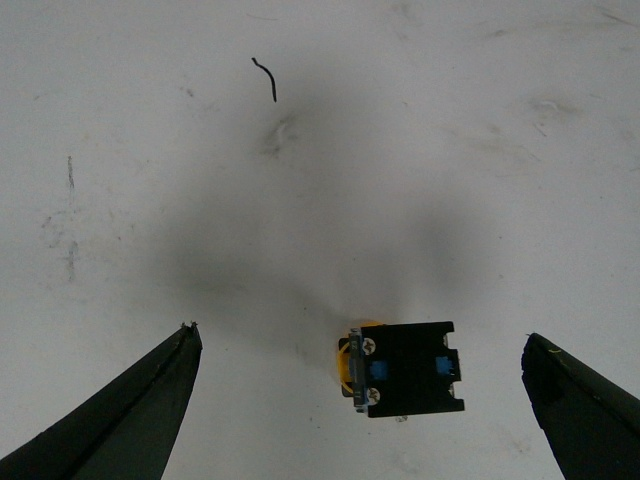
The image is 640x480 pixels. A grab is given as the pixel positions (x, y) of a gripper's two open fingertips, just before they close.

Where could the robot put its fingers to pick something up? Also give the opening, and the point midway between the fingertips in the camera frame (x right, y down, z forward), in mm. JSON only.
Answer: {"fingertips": [[391, 294], [397, 442]], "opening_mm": 57, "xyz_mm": [29, 48, 158]}

